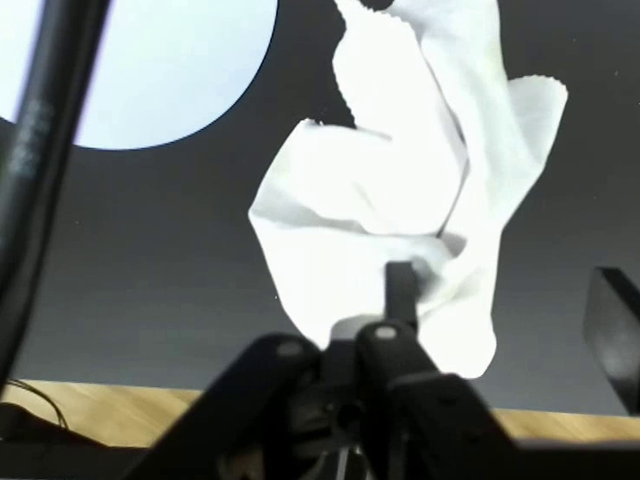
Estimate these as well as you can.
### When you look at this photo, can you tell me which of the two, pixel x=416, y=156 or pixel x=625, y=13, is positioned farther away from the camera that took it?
My answer is pixel x=625, y=13.

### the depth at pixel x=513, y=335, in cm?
Roughly 55.5 cm from the viewpoint.

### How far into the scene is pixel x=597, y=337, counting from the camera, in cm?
Roughly 15.5 cm.

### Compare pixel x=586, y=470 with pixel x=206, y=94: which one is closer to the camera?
Looks like pixel x=586, y=470.

